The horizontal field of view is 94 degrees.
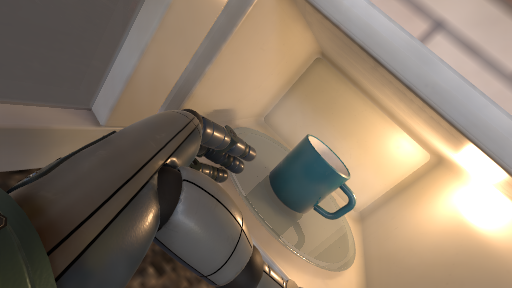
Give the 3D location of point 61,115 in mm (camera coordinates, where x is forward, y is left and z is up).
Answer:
(182, 149, 22)

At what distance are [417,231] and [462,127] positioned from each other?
0.206m

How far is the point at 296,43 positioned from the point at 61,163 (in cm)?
35.9

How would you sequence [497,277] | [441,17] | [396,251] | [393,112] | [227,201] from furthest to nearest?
[441,17], [393,112], [396,251], [497,277], [227,201]

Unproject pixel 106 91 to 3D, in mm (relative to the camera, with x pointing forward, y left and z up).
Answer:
(193, 121, 43)

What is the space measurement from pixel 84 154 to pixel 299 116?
0.467 metres

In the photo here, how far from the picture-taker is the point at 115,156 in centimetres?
7.0

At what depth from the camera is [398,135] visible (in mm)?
447

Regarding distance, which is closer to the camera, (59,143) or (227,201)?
(227,201)

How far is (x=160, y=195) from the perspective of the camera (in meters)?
0.076

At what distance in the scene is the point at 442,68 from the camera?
17.1 centimetres

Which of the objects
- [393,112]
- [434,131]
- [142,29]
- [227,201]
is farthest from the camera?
[393,112]

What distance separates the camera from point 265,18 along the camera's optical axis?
0.810 ft

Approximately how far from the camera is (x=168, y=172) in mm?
82

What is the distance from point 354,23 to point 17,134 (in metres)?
0.253

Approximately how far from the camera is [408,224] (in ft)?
1.138

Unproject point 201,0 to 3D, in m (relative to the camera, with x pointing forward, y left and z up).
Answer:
(0.170, 0.039, 0.102)

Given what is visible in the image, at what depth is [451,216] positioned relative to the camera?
0.291m

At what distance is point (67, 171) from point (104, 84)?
0.528ft

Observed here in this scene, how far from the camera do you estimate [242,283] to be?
92mm

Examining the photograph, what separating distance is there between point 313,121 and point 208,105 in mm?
268

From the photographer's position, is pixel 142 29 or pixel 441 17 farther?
pixel 441 17

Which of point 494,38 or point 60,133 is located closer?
point 60,133
